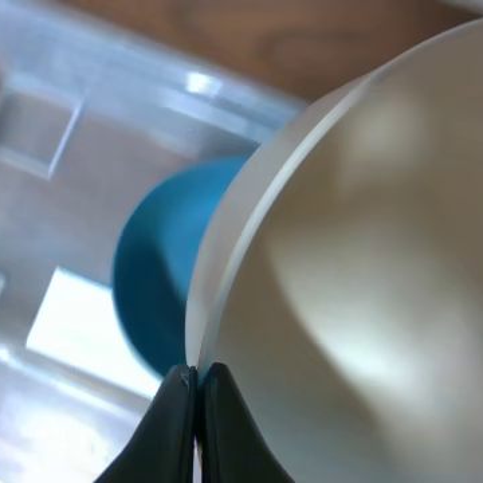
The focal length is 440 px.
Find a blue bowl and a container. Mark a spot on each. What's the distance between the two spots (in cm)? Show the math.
Blue bowl: pixel (169, 219), depth ≈ 32.4 cm
Container: pixel (15, 116), depth ≈ 40.1 cm
Gap in the image plane ≈ 17.8 cm
Depth gap = 40.1 - 32.4 = 7.7 cm
Total distance = sqrt(gap in the image plane^2 + depth gap^2) = sqrt(17.8^2 + 7.7^2) = 19.4 cm
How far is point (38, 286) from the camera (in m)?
0.39
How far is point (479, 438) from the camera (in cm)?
15.9
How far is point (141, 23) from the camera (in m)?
0.41
